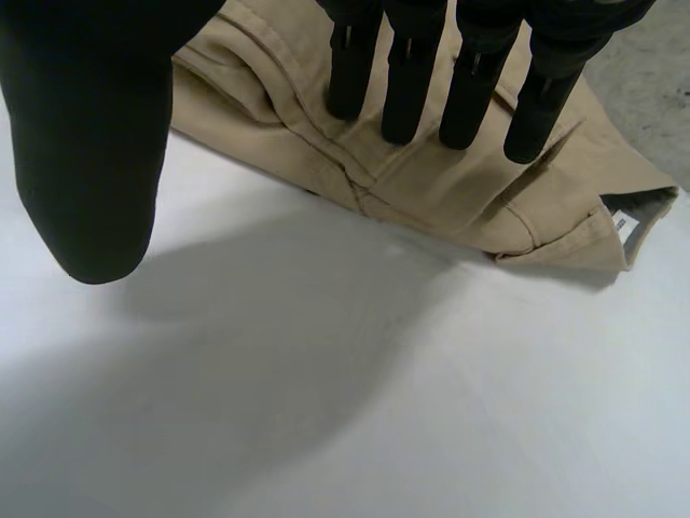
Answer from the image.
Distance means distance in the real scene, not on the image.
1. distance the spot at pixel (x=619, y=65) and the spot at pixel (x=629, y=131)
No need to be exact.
around 0.08 metres
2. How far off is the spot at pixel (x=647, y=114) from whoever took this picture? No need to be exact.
around 0.53 metres
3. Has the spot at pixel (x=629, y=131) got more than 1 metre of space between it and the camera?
no
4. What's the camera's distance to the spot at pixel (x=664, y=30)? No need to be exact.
around 0.50 metres
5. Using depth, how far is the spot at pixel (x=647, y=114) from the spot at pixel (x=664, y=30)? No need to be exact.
around 0.09 metres
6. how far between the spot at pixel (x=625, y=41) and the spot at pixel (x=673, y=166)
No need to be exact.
around 0.17 metres
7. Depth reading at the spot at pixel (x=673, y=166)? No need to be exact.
around 0.53 metres
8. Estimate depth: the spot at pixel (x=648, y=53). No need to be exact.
around 0.52 metres
